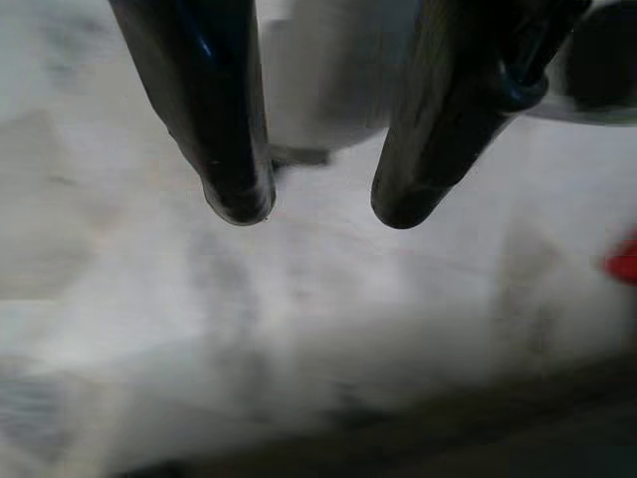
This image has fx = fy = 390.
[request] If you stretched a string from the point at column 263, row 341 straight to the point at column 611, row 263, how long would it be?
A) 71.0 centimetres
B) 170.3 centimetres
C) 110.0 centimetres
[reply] A
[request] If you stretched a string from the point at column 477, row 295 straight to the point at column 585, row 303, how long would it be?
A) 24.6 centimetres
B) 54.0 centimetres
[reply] A
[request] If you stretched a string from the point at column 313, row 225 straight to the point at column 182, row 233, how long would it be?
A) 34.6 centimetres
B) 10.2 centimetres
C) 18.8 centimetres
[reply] C
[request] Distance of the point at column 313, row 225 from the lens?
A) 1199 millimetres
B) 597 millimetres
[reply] B
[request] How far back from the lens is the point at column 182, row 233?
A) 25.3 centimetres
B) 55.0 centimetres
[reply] B
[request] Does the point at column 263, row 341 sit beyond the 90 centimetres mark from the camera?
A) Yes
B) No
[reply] B
